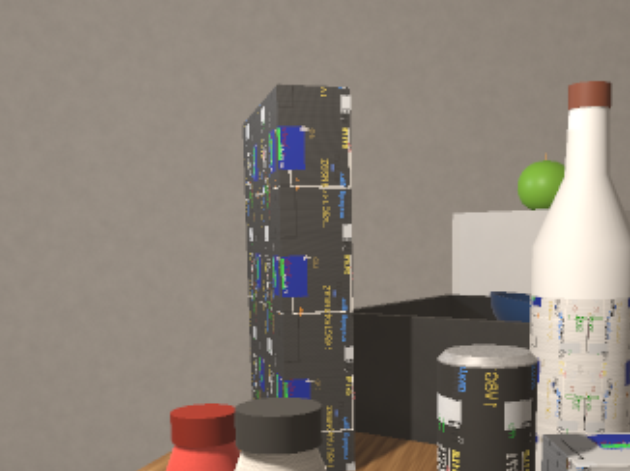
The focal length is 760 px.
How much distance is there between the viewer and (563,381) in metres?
0.526

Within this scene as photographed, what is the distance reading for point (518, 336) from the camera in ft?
2.094

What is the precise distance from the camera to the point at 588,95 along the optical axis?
1.785 ft

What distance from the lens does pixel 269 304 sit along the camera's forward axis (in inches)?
26.12

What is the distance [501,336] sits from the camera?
2.126 ft
